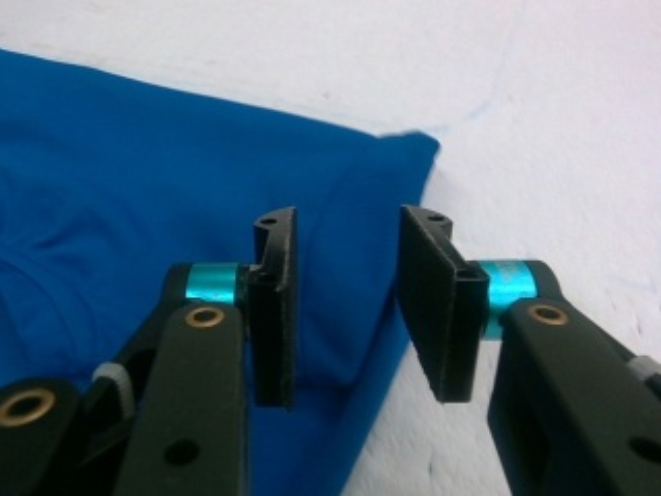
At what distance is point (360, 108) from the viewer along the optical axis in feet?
0.714

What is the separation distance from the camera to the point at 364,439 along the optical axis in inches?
5.08

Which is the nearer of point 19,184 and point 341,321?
point 341,321

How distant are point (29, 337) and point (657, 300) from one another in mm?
209

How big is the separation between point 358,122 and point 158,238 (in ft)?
0.345

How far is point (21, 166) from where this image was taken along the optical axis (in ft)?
0.659

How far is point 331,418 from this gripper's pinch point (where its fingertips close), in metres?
0.049

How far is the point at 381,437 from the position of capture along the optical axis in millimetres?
130

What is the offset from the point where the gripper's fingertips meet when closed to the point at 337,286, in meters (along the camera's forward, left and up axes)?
(0.038, 0.000, -0.006)

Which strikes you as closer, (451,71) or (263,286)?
(263,286)

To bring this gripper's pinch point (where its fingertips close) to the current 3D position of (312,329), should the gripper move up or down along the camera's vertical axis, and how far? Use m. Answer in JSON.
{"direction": "down", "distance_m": 0.019}

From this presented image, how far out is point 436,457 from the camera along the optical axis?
0.126m

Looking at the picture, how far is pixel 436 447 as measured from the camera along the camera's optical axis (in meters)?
0.128

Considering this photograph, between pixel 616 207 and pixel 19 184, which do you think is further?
pixel 19 184

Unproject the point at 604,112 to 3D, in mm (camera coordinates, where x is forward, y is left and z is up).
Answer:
(205, -120, 60)

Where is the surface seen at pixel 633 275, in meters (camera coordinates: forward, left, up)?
(0.156, -0.101, -0.009)

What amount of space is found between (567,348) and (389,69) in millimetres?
200

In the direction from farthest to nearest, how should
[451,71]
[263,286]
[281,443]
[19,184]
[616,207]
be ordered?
[451,71] → [19,184] → [616,207] → [281,443] → [263,286]

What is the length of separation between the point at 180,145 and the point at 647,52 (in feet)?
0.753

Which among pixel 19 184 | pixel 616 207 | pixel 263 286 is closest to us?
pixel 263 286

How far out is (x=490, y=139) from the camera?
0.653 ft

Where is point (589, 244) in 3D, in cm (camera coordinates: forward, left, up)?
(16.4, -9.2, 0.1)

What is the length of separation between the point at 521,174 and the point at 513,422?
137 millimetres

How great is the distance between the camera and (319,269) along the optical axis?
15.7cm

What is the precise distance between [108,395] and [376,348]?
0.091 meters

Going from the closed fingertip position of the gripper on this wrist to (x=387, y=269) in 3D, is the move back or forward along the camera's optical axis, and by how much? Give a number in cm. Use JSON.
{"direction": "forward", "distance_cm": 4.0}

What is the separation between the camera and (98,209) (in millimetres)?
183
